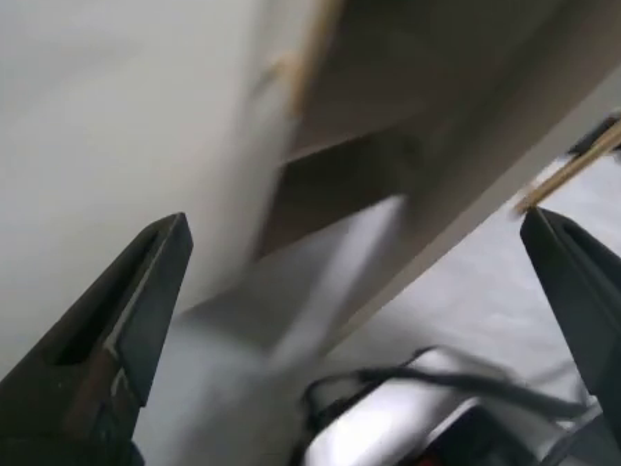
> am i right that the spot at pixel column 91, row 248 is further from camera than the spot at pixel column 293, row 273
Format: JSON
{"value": false}
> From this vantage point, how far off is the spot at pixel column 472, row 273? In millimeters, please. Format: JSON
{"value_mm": 1017}
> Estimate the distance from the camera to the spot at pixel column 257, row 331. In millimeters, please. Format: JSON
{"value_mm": 825}
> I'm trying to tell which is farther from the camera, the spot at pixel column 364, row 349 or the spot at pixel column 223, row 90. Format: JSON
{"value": "spot at pixel column 364, row 349"}
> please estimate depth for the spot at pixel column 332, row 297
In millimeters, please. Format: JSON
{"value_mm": 897}
